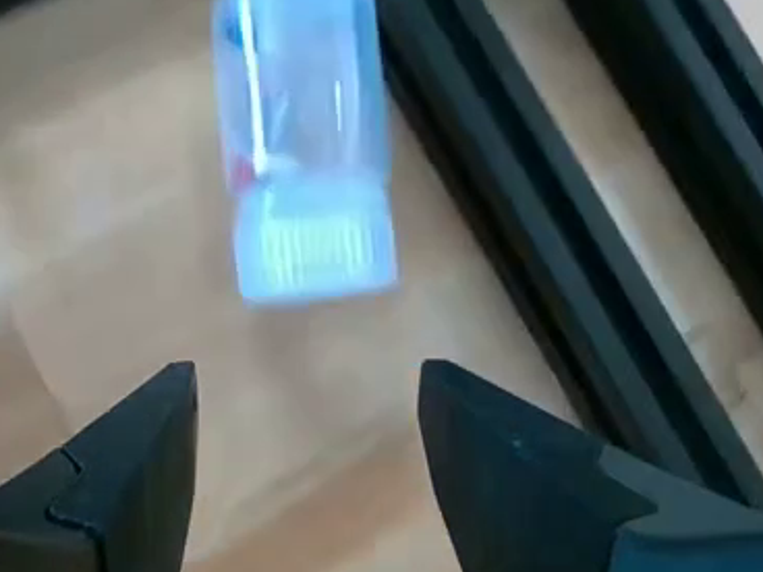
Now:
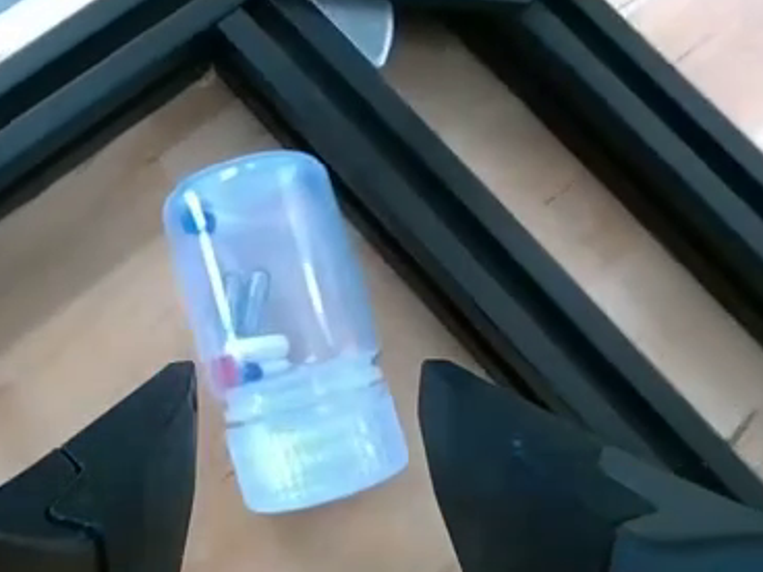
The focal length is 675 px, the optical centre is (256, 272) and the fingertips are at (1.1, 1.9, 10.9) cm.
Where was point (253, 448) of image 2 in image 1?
[257, 236]
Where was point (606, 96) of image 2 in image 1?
out of view
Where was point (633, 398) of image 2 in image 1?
[619, 297]
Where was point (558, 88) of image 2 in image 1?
out of view
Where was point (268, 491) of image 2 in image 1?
[265, 280]
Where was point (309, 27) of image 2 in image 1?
out of view
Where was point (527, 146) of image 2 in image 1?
[564, 45]
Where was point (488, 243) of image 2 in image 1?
[511, 114]
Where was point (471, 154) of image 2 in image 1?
[510, 39]
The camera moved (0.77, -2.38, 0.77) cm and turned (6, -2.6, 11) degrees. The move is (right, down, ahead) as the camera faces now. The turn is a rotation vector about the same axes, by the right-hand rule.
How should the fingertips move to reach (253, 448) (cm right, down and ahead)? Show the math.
Match in image 1: (257, 236)
Lens distortion: small
With the camera's turn undone = (257, 236) rotated by (-6, 2.6, -11) degrees = (287, 304)
Shift in y = 304 - 448 = -144 px
Pixels from centre = 304 - 272 = 32 px
Depth = (focal length · move down - pixels from centre · move ahead) / shift = (675 · (-2.38) - 32 · 0.77) / (-144) = (-1606.5 - 24.64) / (-144) = -1631.14 / (-144) = 11.3 cm
Right of the camera = (x - centre x) · depth / focal length = (253 - 256) · 11.3 / 675 = -0.1 cm
Down from the camera = (y - centre y) · depth / focal length = (448 - 272) · 11.3 / 675 = 2.9 cm
From the fingertips = (right, down, depth) - fingertips = (-0.1, 2.9, 11.3) - (1.1, 1.9, 10.9) = (-1.2, 1.0, 0.4) cm
Is that point where the fingertips would close? maybe
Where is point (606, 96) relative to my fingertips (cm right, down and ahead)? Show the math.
Match in image 1: out of view, so can't triangulate
Depth ≈ 14.8 cm
Right of the camera = (x - centre x) · depth / focal length = (606 - 256) · 14.8 / 675 = 7.7 cm
Down from the camera = (y - centre y) · depth / focal length = (96 - 272) · 14.8 / 675 = -3.9 cm
From the fingertips = (right, down, depth) - fingertips = (7.7, -3.9, 14.8) - (1.1, 1.9, 10.9) = (6.6, -5.8, 3.9) cm
Is that point where the fingertips would close? no
